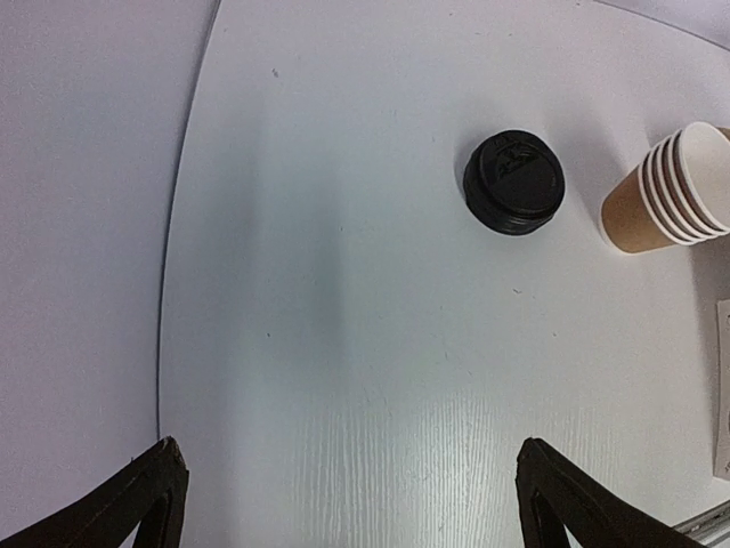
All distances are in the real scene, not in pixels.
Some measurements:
Estimate the distance that separates the spot at pixel x=619, y=119 and the spot at pixel x=297, y=425.
47.7 centimeters
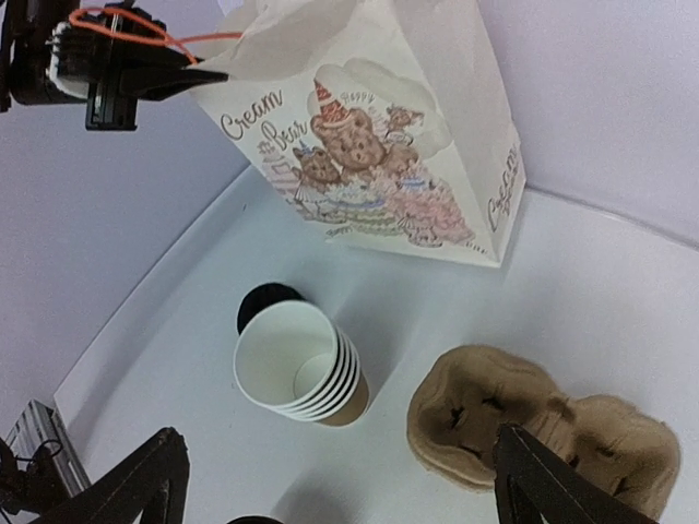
Estimate the distance that separates the spot at pixel x=164, y=403 and the spot at pixel x=167, y=88.
40.0 centimeters
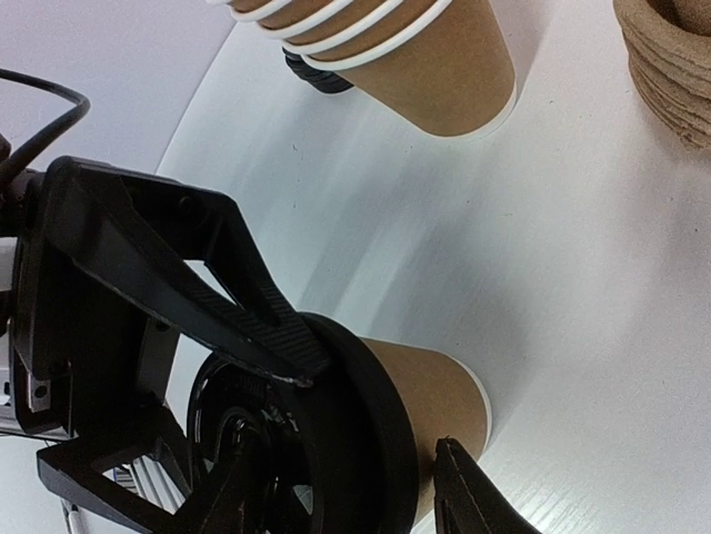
Estimate the distance that separates the spot at pixel x=218, y=496 and the spot at pixel x=436, y=375.
8.1 centimeters
